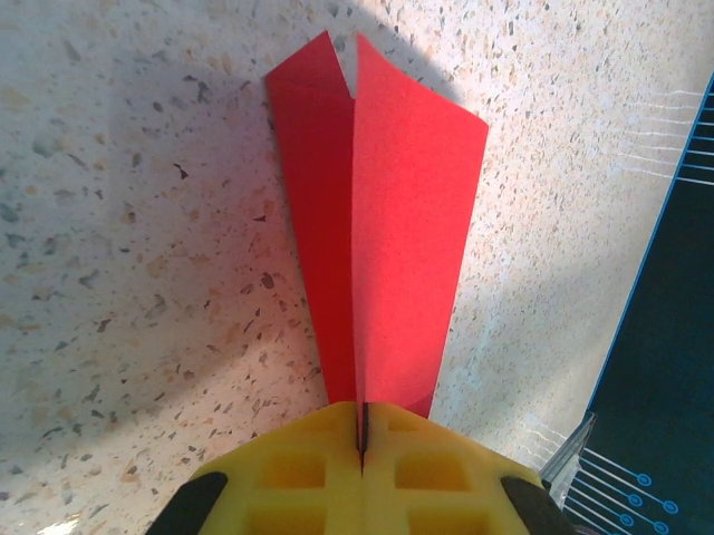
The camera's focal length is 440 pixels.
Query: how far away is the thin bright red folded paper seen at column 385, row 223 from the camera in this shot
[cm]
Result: 12.6 cm.
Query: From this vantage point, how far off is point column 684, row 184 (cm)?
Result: 56.7 cm.
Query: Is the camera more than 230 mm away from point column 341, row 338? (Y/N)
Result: N.
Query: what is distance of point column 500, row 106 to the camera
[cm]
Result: 16.2 cm.
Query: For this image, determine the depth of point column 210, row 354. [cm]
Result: 10.1 cm.
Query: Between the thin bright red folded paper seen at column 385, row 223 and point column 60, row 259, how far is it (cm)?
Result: 8.0 cm.
